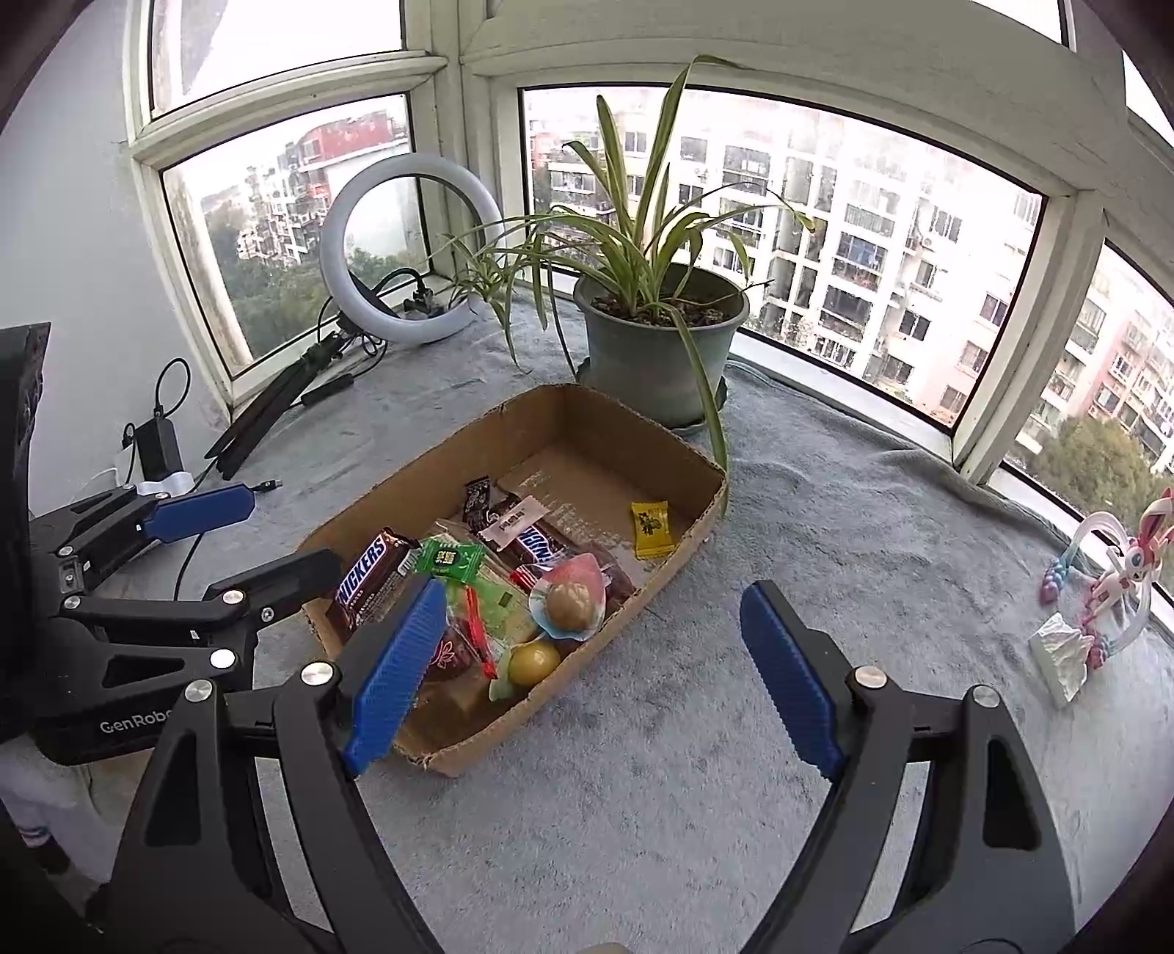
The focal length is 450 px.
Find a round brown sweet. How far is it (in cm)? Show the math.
Pixel: (569, 601)
Edge pixels: (545, 607), (594, 607)
Apparent size = 594 - 545 = 49 px
True size ≈ 2.5 cm
Depth = focal length × true size / apparent size = 450 × 2.5 / 49 = 23.0 cm
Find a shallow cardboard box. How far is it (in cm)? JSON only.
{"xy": [564, 445], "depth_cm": 39.1}
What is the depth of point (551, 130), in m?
0.488
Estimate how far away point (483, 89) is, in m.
0.438
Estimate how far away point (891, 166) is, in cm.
27.8
